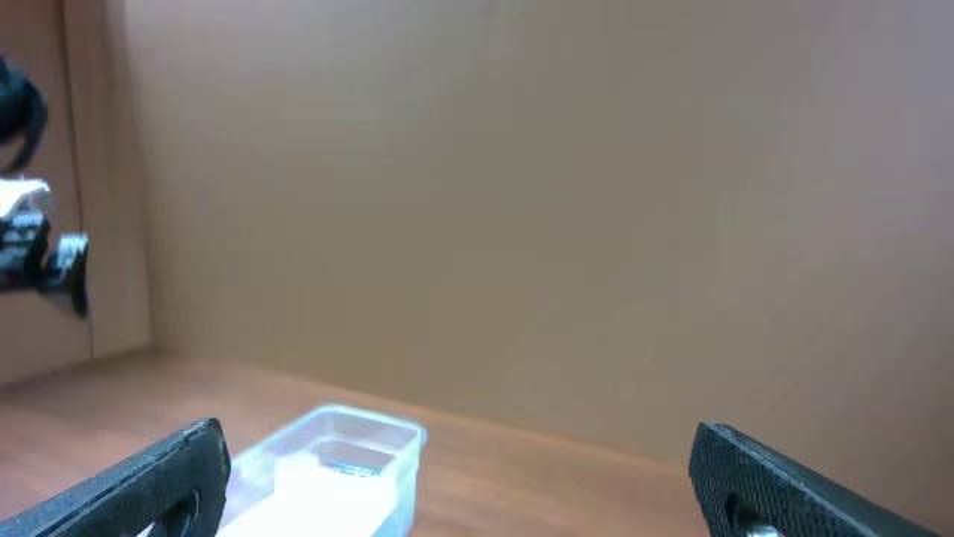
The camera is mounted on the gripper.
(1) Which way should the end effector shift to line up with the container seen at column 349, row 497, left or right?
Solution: Left
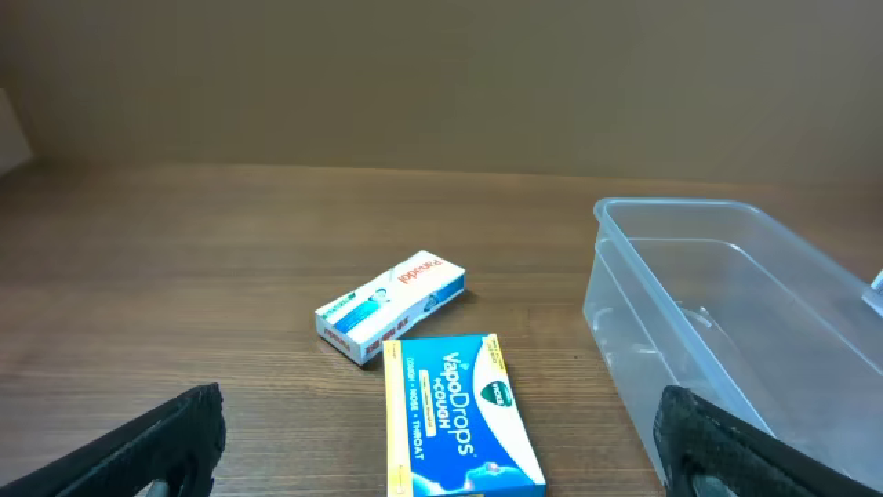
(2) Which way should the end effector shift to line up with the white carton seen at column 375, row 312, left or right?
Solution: Left
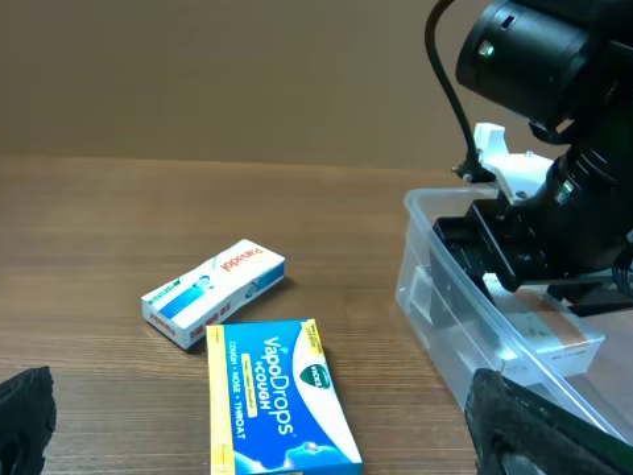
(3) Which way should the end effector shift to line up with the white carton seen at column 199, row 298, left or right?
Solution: Left
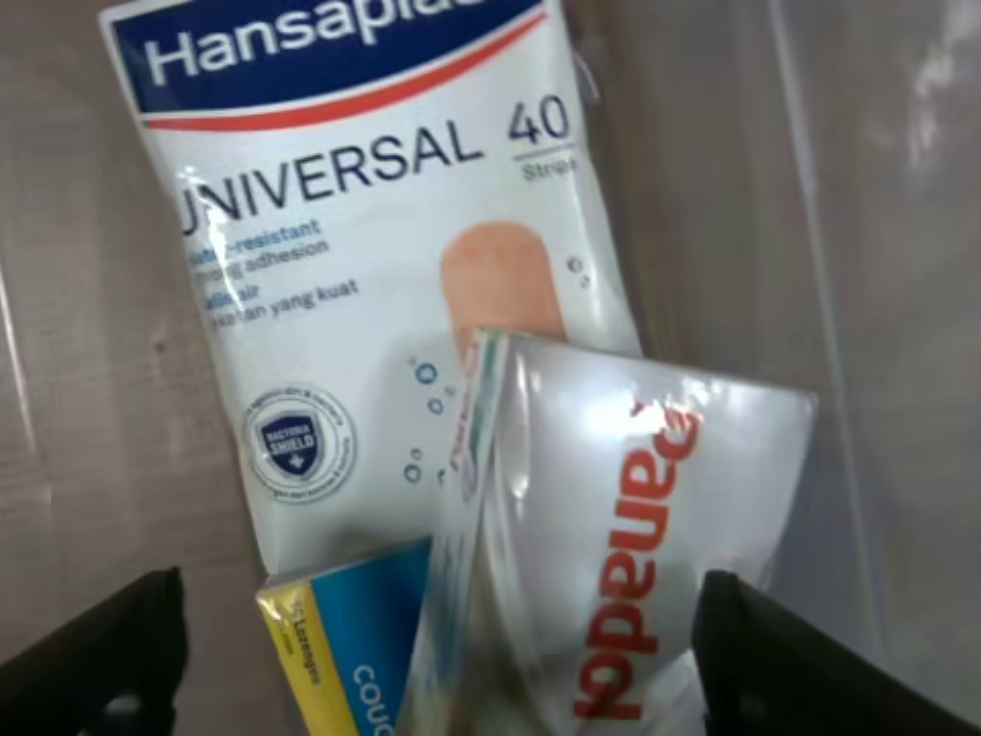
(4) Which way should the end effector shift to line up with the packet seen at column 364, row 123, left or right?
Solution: Left
